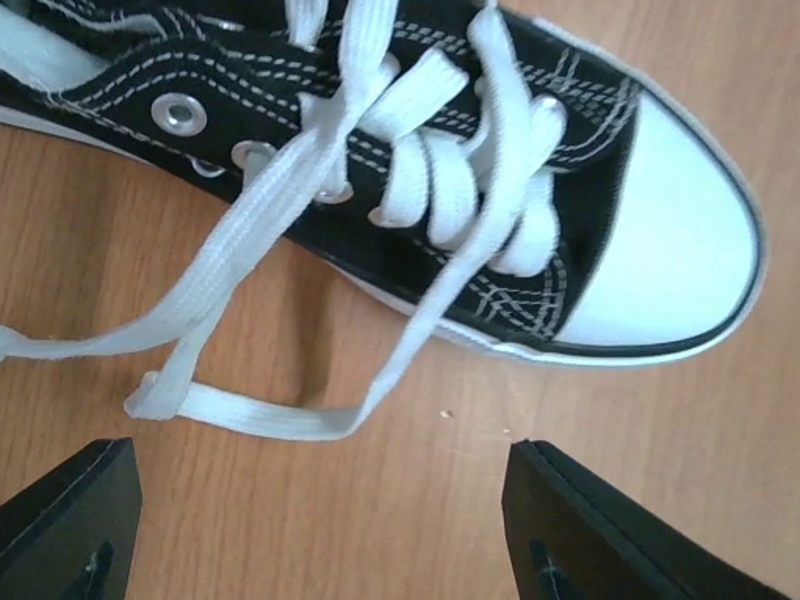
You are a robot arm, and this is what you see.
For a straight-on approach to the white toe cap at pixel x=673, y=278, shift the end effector 9 centimeters to the right and 0 centimeters up.
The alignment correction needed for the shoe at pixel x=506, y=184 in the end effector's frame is 4 centimeters to the right and 3 centimeters up.
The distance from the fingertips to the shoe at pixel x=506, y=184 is 7 centimeters.
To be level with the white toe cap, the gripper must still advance 6 centimeters.
